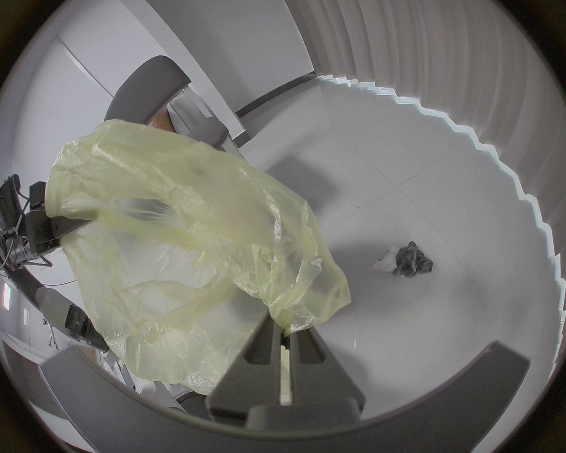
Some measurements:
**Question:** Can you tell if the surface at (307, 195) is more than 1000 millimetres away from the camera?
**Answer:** No.

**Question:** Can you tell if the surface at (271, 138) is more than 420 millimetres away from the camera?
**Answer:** Yes.

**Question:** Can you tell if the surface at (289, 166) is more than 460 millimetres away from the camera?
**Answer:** Yes.

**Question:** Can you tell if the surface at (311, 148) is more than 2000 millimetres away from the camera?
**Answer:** No.

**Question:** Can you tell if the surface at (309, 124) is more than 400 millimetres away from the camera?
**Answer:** Yes.

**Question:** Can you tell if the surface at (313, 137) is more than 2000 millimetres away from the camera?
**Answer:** No.

